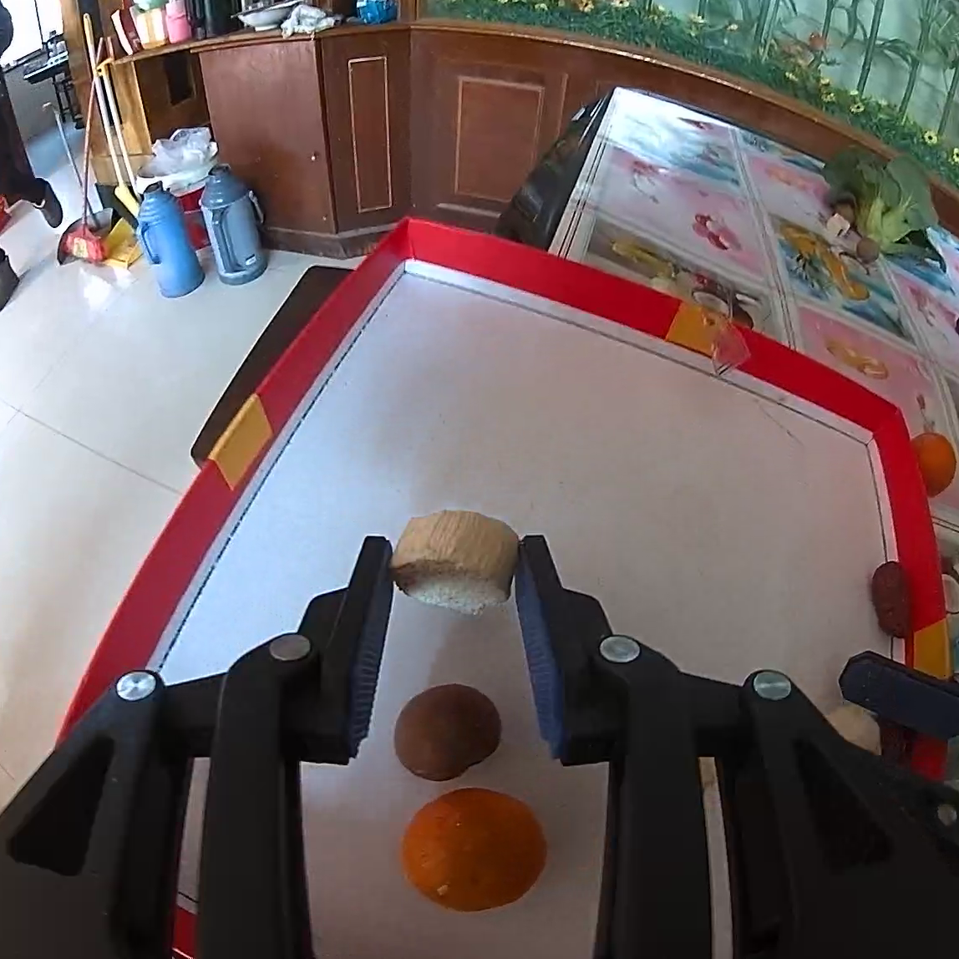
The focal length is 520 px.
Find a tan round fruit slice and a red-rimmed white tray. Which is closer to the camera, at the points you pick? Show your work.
Tan round fruit slice: at (454, 571), depth ≈ 10.4 cm
Red-rimmed white tray: at (306, 367), depth ≈ 16.8 cm
Depths: 10.4 < 16.8
Closer: tan round fruit slice
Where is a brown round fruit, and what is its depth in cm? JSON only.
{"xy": [449, 732], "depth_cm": 10.1}
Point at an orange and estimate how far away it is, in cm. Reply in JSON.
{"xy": [474, 849], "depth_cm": 7.9}
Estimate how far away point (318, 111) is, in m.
1.130
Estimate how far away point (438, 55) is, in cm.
107.9
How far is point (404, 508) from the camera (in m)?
0.157
